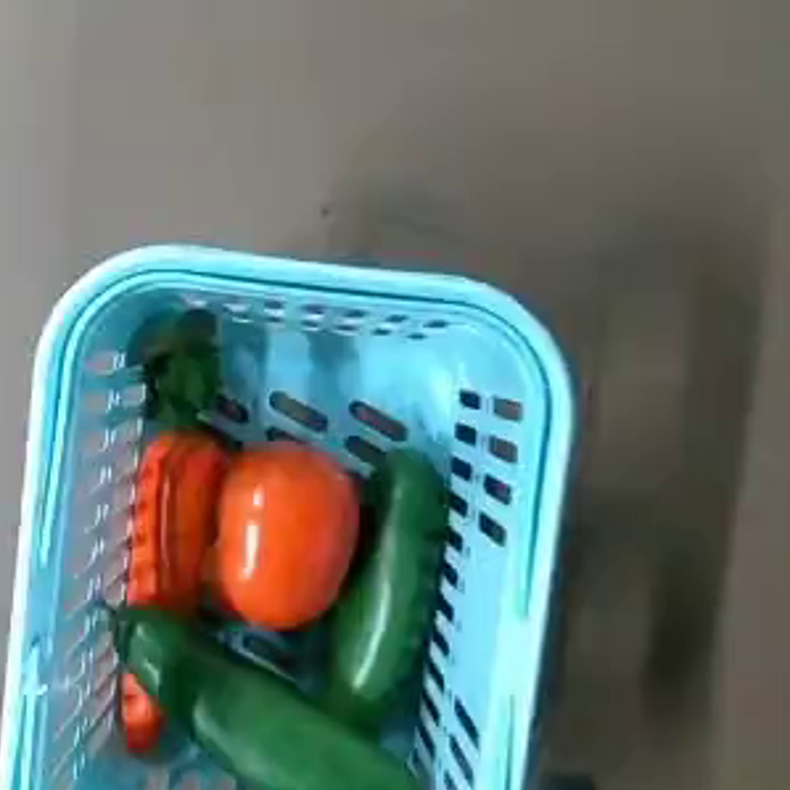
(1) For my lab report, what is the width of the tomato at column 289, row 532?
(1) 0.121 m
(2) 0.220 m
(3) 0.066 m
(4) 0.401 m
Solution: 3
(2) What's the distance from my viewpoint to the shopping basket at column 508, row 577?
(1) 1.256 m
(2) 0.707 m
(3) 0.399 m
Solution: 3
(3) How far is the tomato at column 289, row 532 from me, looking through this camera?
(1) 0.274 m
(2) 0.461 m
(3) 0.163 m
Solution: 2
